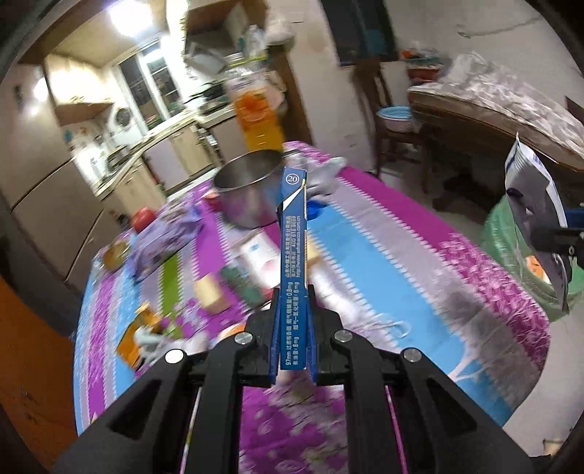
[INFO] depth excess of the point at <310, 97> over the point at <183, 377> (cm): 117.5
[INFO] range to the point at <455, 128> (cm): 57.9
[INFO] camera depth of the point at <372, 313> (cm): 22.8
[INFO] lens-to-point at <166, 82> distance (cm): 227.5
[INFO] farther from viewpoint the point at <427, 352> vs the point at <383, 86>: point at <383, 86>
[INFO] the point at <183, 377> distance from the point at <166, 82> (cm): 374.0
